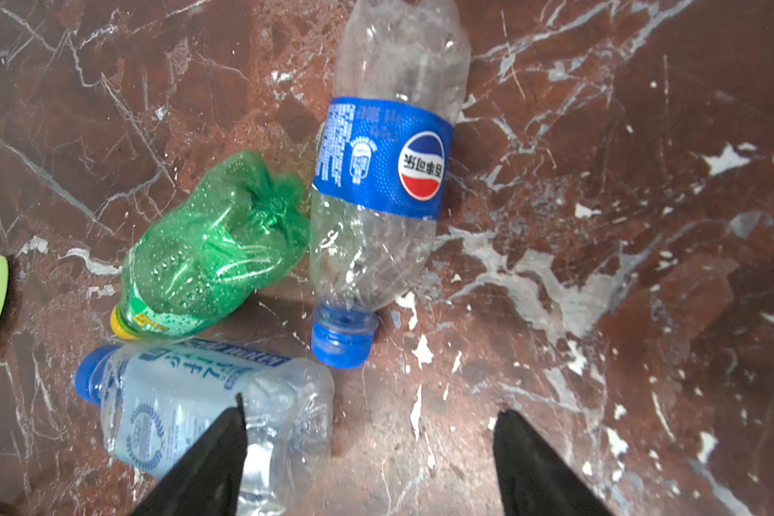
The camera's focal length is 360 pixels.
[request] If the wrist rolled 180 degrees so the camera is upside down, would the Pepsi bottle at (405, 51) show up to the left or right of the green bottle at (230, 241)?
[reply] left
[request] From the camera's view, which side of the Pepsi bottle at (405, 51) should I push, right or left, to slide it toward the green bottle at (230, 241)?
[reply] right
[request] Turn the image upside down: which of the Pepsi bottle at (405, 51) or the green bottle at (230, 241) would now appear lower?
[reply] the Pepsi bottle
